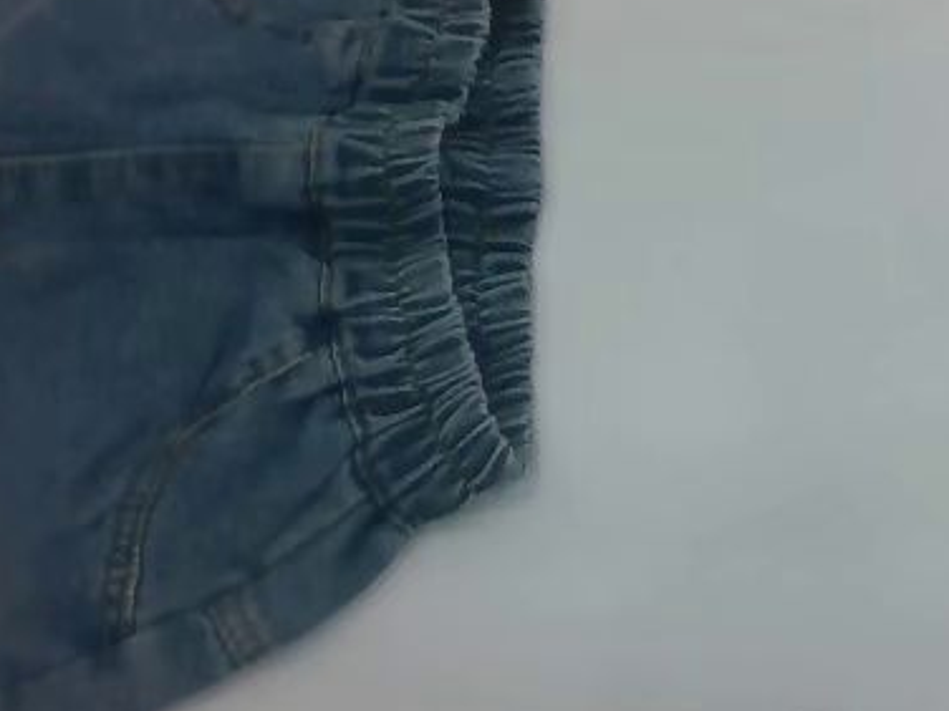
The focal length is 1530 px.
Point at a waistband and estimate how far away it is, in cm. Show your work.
Location: (425, 228)
Endpoints: (326, 239), (533, 239)
Size in the image = 533 - 326 = 207 px
True size ≈ 6.8 cm
Depth = focal length * true size / size in the image = 1530 * 6.8 / 207 = 50.3 cm
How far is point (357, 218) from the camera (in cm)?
51.0
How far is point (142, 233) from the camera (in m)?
0.505
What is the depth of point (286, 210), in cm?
51.1
